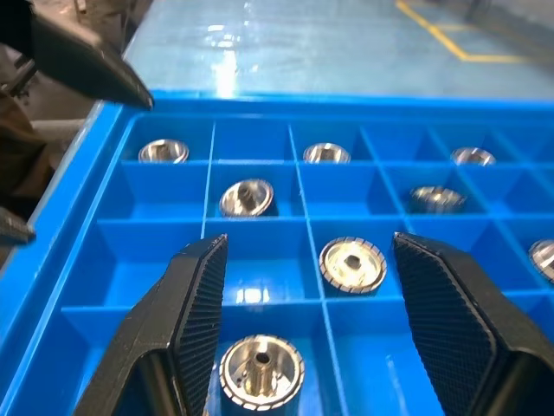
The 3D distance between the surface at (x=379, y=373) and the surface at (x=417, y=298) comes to 9.6 centimeters.
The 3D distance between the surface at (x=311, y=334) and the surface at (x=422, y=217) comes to 9.5 centimeters.
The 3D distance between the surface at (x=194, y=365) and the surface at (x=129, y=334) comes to 1.4 centimeters.
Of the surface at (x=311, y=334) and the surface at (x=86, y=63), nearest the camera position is the surface at (x=86, y=63).
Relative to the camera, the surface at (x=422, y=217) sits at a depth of 19.9 centimeters.
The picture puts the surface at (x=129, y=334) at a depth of 6.3 centimeters.
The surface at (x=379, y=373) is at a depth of 16.3 centimeters.
